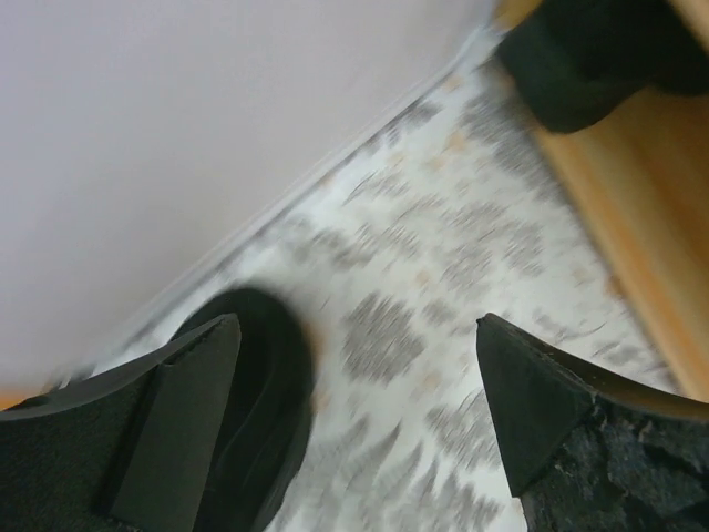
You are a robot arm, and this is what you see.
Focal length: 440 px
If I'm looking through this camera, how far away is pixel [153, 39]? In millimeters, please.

roughly 141 mm

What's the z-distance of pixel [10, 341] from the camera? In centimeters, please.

roughly 20.4 cm

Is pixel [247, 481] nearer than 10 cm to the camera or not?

no

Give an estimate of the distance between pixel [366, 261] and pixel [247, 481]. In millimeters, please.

roughly 164 mm

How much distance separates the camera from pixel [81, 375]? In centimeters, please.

roughly 28.4 cm

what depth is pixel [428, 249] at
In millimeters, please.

roughly 325 mm

